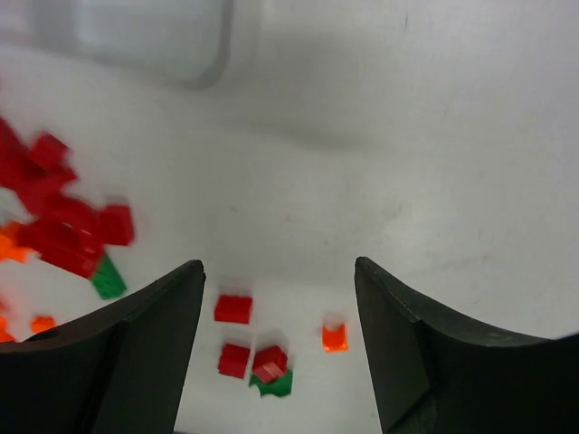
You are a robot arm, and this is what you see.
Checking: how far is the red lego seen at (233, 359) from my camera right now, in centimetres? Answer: 26.0
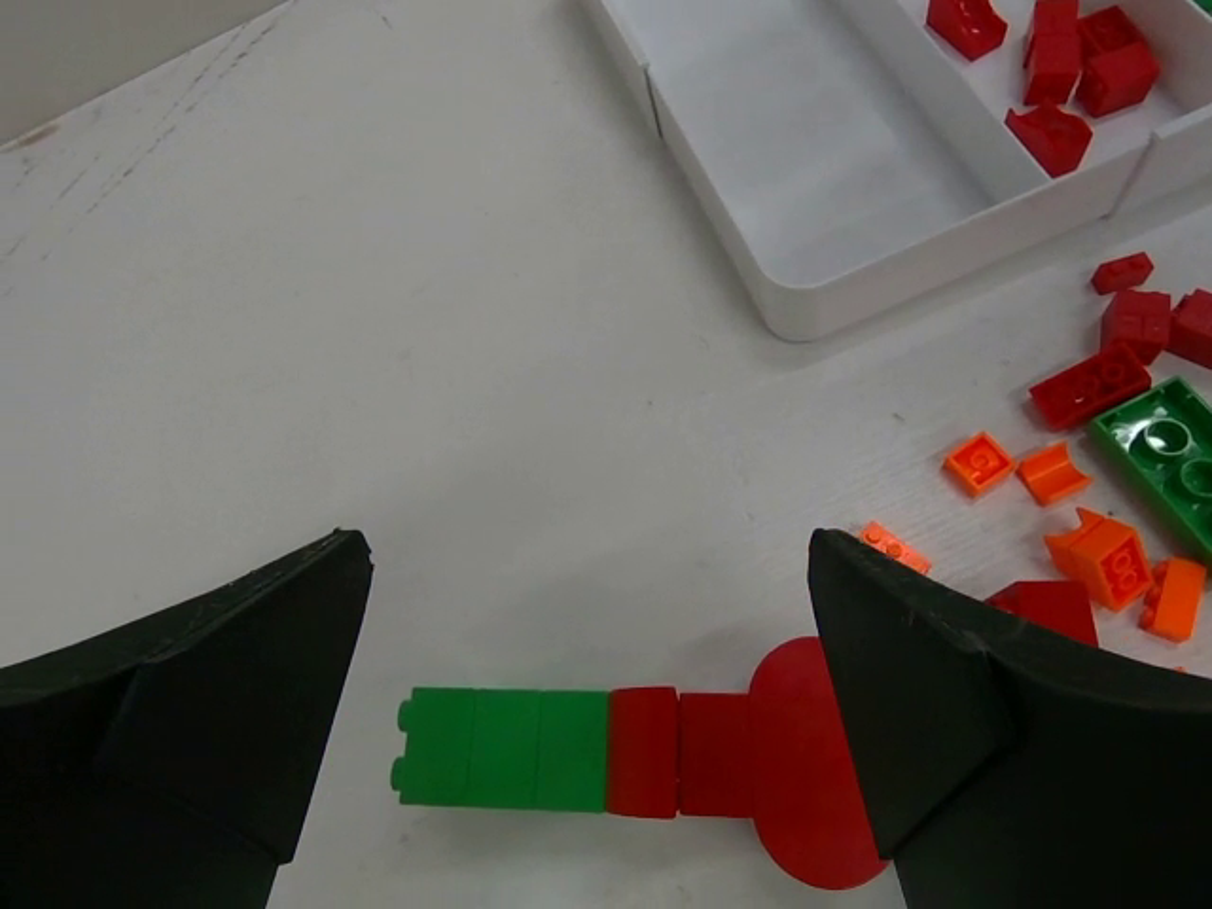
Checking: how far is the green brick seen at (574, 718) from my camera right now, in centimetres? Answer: 20.6
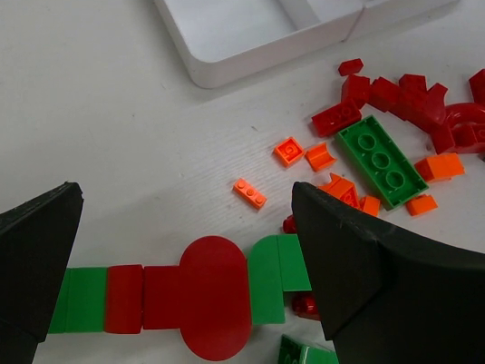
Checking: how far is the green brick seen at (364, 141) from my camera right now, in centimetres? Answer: 26.0
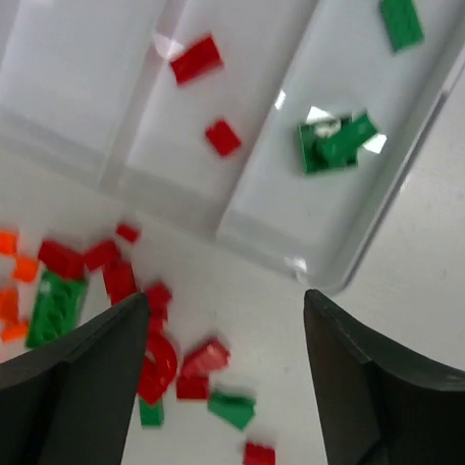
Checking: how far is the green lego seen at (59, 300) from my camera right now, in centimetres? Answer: 29.0
